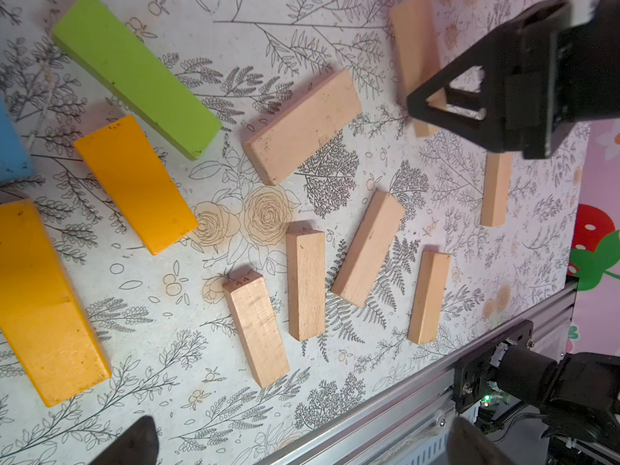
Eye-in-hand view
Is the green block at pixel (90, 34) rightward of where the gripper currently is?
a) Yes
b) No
b
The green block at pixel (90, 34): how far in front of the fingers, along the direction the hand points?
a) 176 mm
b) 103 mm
b
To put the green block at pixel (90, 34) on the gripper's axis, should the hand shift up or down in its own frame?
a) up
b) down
a
